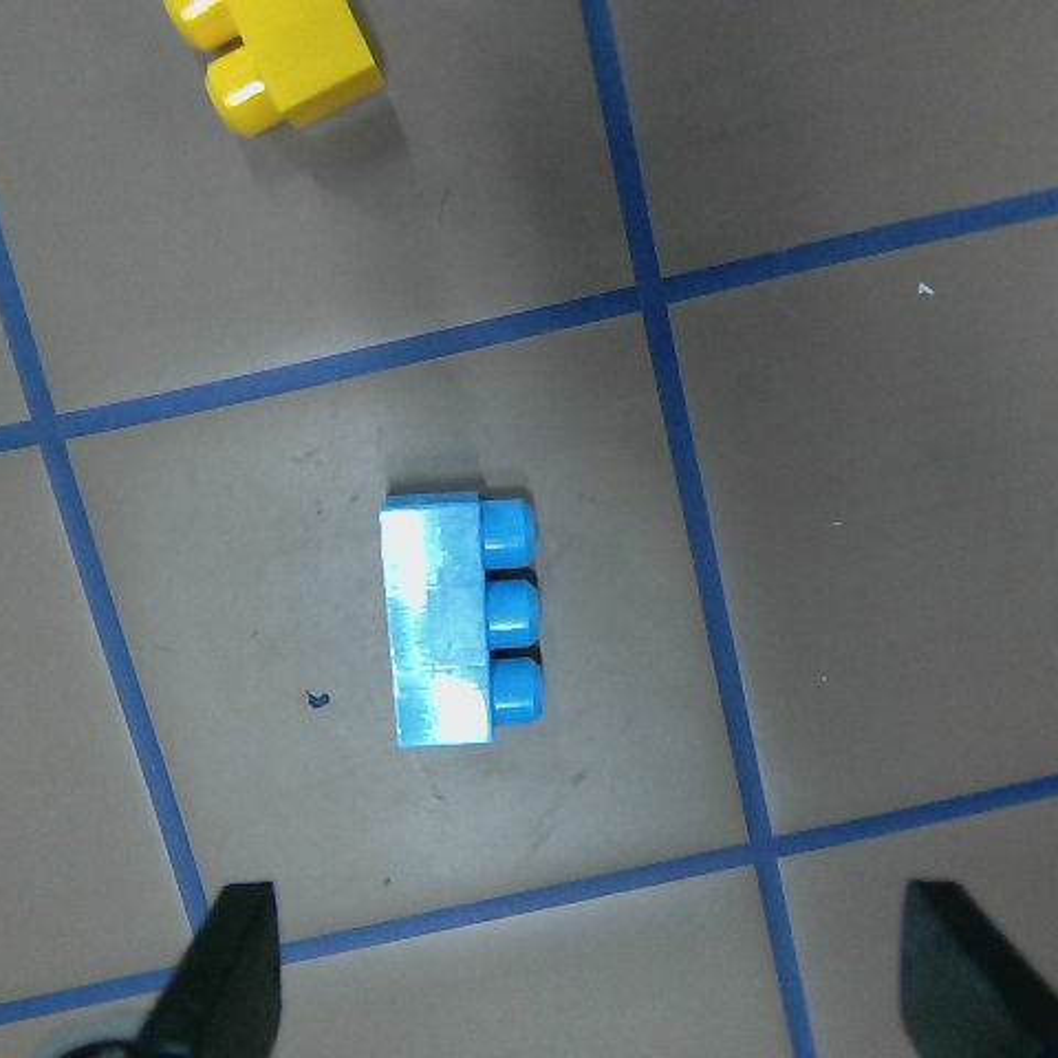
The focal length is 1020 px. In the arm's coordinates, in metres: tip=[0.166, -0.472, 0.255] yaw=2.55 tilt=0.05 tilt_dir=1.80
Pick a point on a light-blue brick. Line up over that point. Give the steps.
Light-blue brick: at (455, 620)
Going straight down, the gripper lands at: (532, 594)
Error right in the picture ≈ -0.030 m
Error up in the picture ≈ -0.008 m
Picture right, in the arm's axes = (cos(yaw), sin(yaw)) = (cos(2.55), sin(2.55)) = (-0.830, 0.558)
Picture up, in the arm's axes = (-sin(yaw), cos(yaw)) = (-0.558, -0.830)
Move = error right × picture right + error up × picture up = -0.030 × (-0.830, 0.558) + (-0.008) × (-0.558, -0.830) = (0.029, -0.010) m
Goal = tip + move = (0.166, -0.472) + (0.029, -0.010) = (0.195, -0.482) m
Length of the move = √(0.029² + (-0.010)²) = 0.031 m
Lined up before moving (within 0.02 m)? 0.031 ≥ 0.02, so no
